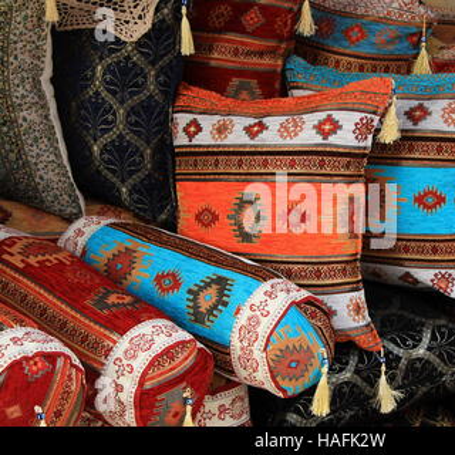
Q: What is the longest measurement of the tassel at (322, 391) in feet?
A: 0.3
Q: Quick check: the tassel at (322, 391) wider than 0.11 ft? Yes or no?
A: No.
